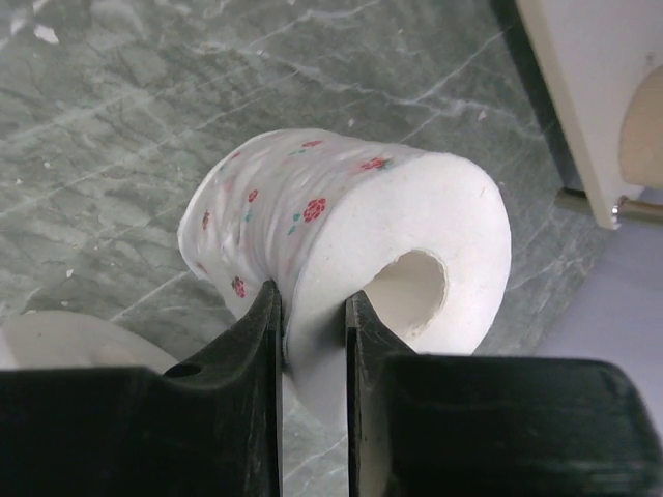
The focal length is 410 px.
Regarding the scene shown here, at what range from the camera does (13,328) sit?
0.172 meters

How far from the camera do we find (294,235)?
13.2 cm

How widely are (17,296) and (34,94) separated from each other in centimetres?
10.3

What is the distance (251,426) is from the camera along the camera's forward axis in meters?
0.080

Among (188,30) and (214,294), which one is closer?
(188,30)

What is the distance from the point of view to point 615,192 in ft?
1.321

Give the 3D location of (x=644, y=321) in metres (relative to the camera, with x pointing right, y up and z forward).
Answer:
(0.415, -0.103, 0.548)

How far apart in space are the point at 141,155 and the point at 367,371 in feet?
0.665

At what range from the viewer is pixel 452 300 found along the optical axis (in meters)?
0.169

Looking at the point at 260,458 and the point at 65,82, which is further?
the point at 65,82

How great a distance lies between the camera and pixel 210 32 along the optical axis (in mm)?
225

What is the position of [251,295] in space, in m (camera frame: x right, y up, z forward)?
(-0.035, -0.020, 0.160)

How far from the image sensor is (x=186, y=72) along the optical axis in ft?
0.734

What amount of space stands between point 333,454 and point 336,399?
0.888ft

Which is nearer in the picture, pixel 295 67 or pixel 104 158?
pixel 104 158

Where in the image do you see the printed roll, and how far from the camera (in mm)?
(311, 197), 136 mm

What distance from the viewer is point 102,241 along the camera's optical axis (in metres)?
0.225

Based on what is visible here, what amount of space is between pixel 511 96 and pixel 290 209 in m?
0.319
